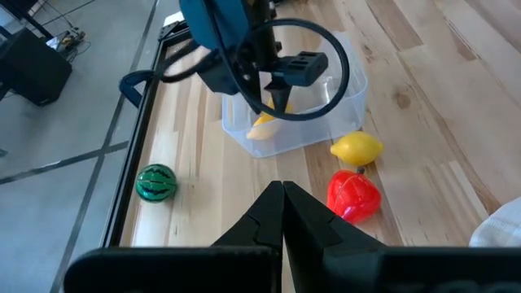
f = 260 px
gripper tip distance to the small watermelon: 34cm
